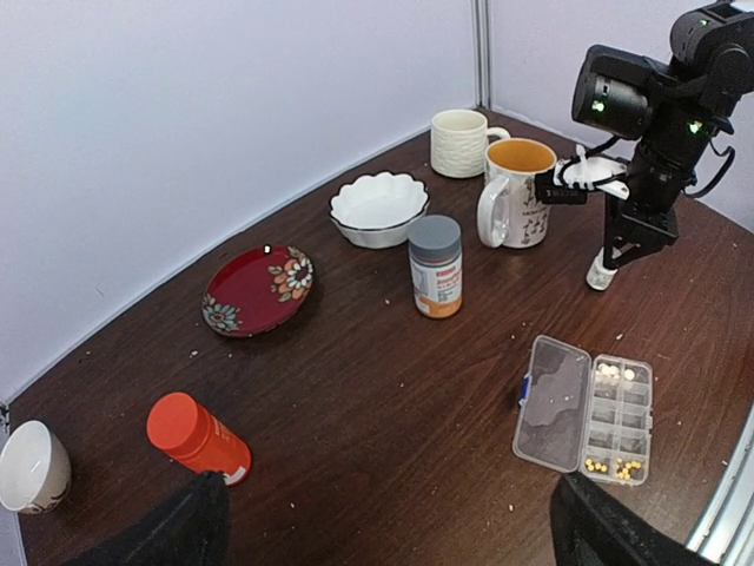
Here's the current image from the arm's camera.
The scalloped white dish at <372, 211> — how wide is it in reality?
Approx. 133 mm.
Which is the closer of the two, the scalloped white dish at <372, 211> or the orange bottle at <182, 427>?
The orange bottle.
